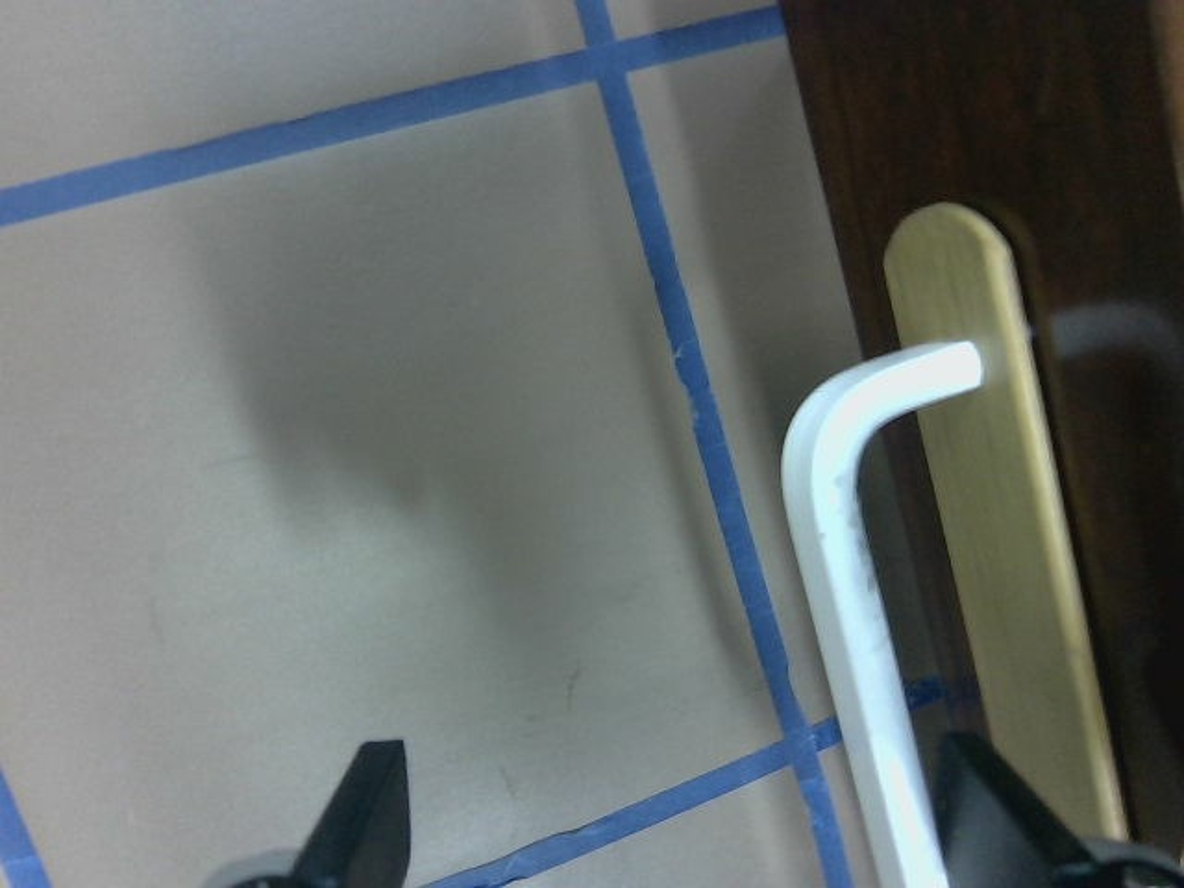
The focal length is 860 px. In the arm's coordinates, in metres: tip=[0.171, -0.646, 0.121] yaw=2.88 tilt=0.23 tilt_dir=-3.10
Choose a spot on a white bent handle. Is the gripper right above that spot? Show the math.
White bent handle: pixel (844, 411)
Spot straight below the gripper: (556, 608)
Offset right in the picture ≈ 0.046 m
Offset up in the picture ≈ 0.063 m
Picture right, in the arm's axes = (cos(yaw), sin(yaw)) = (cos(2.88), sin(2.88)) = (-0.966, 0.259)
Picture up, in the arm's axes = (-sin(yaw), cos(yaw)) = (-0.259, -0.966)
Move = offset right × picture right + offset up × picture up = 0.046 × (-0.966, 0.259) + 0.063 × (-0.259, -0.966) = (-0.061, -0.049) m
Target = tip + move = (0.171, -0.646) + (-0.061, -0.049) = (0.110, -0.695) m
Distance to move = √((-0.061)² + (-0.049)²) = 0.078 m
Lined up (within 0.02 m)? 0.078 ≥ 0.02, so no
